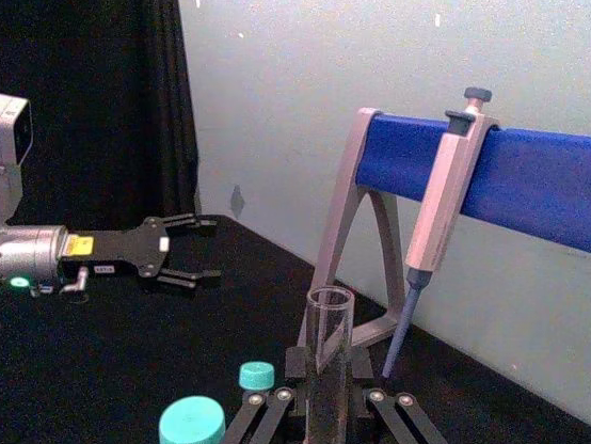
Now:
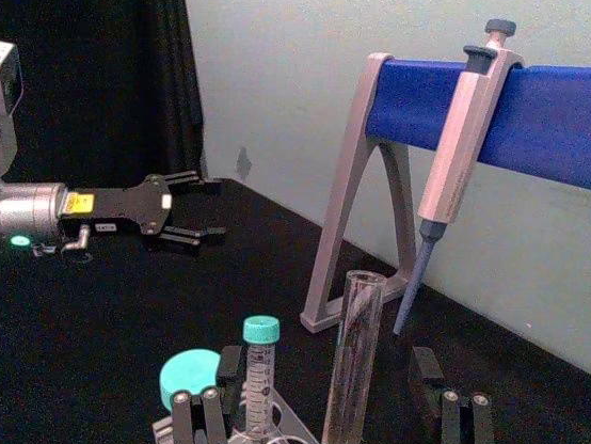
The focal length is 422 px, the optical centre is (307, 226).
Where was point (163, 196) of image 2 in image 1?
[161, 239]
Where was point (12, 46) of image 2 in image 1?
[25, 102]
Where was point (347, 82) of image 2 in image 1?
[339, 129]
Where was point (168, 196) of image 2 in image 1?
[165, 239]
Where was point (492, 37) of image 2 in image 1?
[470, 103]
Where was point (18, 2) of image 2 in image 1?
[25, 48]
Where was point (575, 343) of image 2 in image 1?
[560, 385]
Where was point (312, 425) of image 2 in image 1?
out of view
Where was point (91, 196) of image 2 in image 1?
[90, 239]
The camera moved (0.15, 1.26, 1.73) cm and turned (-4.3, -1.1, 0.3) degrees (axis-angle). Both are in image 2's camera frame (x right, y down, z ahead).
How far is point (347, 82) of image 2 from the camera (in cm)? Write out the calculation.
Match in image 1: (339, 129)
Lens distortion: small
Without the rotation = (339, 129) rotated by (4.3, 1.1, -0.3) degrees = (347, 95)
Disparity in y = 95 − 82 = 13 px
Pixels from centre = 95 − 226 = -131 px
Depth = (focal length × move down − pixels from centre × move ahead) / disparity = (422 × 1.26 − (-131) × 1.73) / 13 = (531.72 − (-226.63)) / 13 = 758.35 / 13 = 58.3 cm
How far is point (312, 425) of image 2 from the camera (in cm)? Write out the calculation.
Match in image 1: out of view, so can't triangulate
Estimated depth ≈ 33.6 cm
